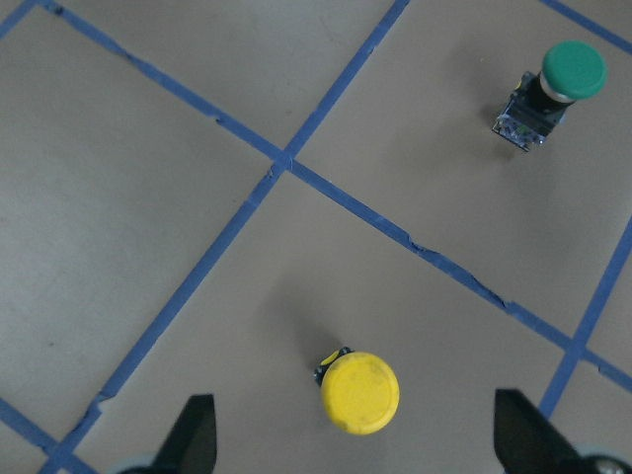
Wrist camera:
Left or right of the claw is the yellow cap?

Right

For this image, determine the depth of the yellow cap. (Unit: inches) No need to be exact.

9 in

